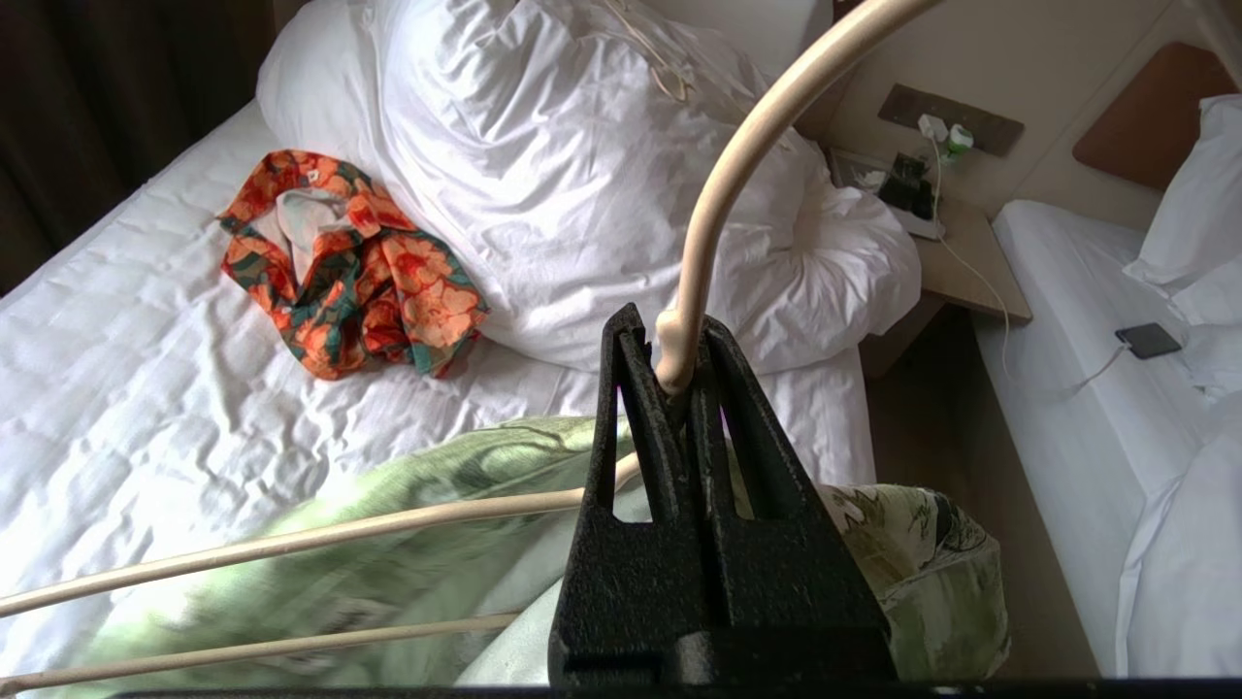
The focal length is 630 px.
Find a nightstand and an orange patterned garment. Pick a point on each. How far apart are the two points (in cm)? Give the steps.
Nightstand: at (955, 287), depth: about 139.8 cm
Orange patterned garment: at (360, 284), depth: about 77.2 cm
Gap in the image plane: about 107.7 cm
Depth gap = 139.8 - 77.2 = 62.6 cm
Total distance = sqrt(gap in the image plane^2 + depth gap^2) = sqrt(107.7^2 + 62.6^2) = 124.6 cm
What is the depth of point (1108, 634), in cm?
104.0
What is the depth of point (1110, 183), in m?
1.55
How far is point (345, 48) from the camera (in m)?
0.94
